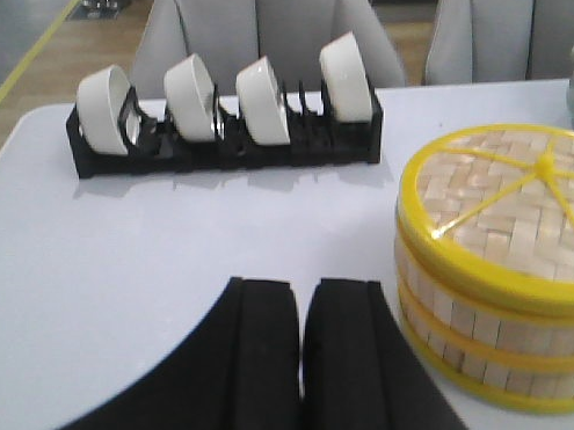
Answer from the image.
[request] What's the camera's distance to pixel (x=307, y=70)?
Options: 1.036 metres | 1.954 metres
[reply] 1.036 metres
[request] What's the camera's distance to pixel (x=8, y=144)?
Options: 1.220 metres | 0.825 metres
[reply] 0.825 metres
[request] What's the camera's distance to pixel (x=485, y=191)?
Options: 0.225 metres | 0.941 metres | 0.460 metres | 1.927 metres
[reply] 0.460 metres
